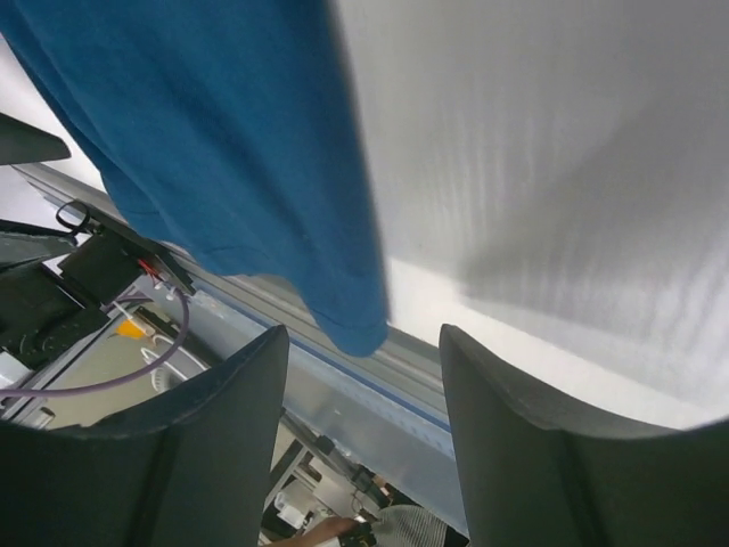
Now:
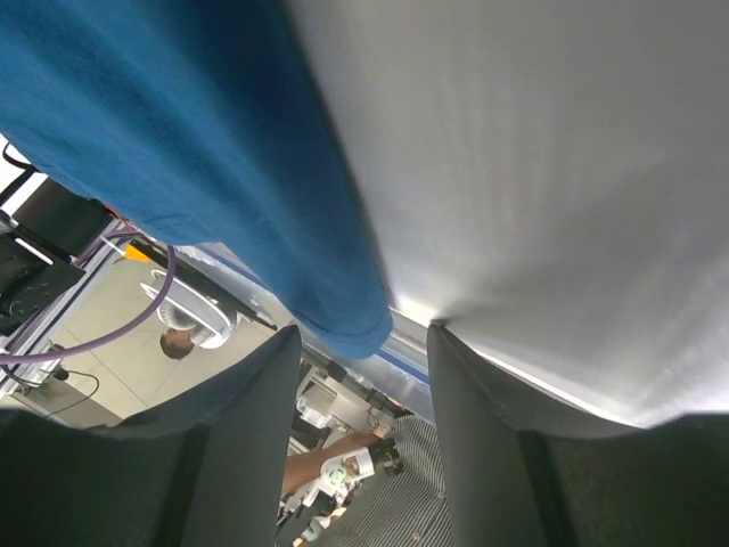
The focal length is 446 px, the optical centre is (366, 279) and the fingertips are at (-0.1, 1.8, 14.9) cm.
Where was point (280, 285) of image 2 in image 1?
[309, 291]
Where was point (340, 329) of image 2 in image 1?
[350, 322]
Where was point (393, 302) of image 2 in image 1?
[390, 313]
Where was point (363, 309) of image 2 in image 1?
[370, 302]
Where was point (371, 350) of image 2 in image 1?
[372, 346]
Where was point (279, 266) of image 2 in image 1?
[310, 272]
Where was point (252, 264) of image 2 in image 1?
[287, 281]
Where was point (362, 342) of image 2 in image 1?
[366, 335]
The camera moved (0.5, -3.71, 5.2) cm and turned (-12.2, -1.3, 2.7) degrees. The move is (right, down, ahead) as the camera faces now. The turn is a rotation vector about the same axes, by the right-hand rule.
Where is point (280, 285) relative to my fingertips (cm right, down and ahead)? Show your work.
Same point in image 1: (309, 291)
Lens distortion: small
Corrected for the turn = (309, 291) rotated by (12.2, 1.3, -2.7) degrees = (317, 198)
Disparity in y = 198 - 285 = -87 px
Pixels from centre = 198 - 279 = -81 px
Depth = (focal length * move down - pixels from centre * move ahead) / disparity = (446 * (-3.71) - (-81) * 5.2) / (-87) = (-1654.66 - (-421.2)) / (-87) = -1233.46 / (-87) = 14.2 cm
Right of the camera = (x - centre x) * depth / focal length = (280 - 366) * 14.2 / 446 = -2.7 cm
Down from the camera = (y - centre y) * depth / focal length = (285 - 279) * 14.2 / 446 = 0.2 cm
Offset = (right, down, depth) - fingertips = (-2.7, 0.2, 14.2) - (-0.1, 1.8, 14.9) = (-2.6, -1.6, -0.7) cm
If I closed now, would that point be between the fingertips? maybe
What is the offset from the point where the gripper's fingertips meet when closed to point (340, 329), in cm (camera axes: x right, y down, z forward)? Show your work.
Same point in image 1: (350, 322)
Lens distortion: small
Corrected for the turn = (350, 322) rotated by (12.2, 1.3, -2.7) degrees = (360, 227)
Disparity in y = 227 - 329 = -102 px
Pixels from centre = 227 - 279 = -52 px
Depth = (focal length * move down - pixels from centre * move ahead) / disparity = (446 * (-3.71) - (-52) * 5.2) / (-102) = (-1654.66 - (-270.4)) / (-102) = -1384.26 / (-102) = 13.6 cm
Right of the camera = (x - centre x) * depth / focal length = (340 - 366) * 13.6 / 446 = -0.8 cm
Down from the camera = (y - centre y) * depth / focal length = (329 - 279) * 13.6 / 446 = 1.5 cm
Offset = (right, down, depth) - fingertips = (-0.8, 1.5, 13.6) - (-0.1, 1.8, 14.9) = (-0.7, -0.3, -1.3) cm
If I closed now, would that point be between the fingertips? maybe
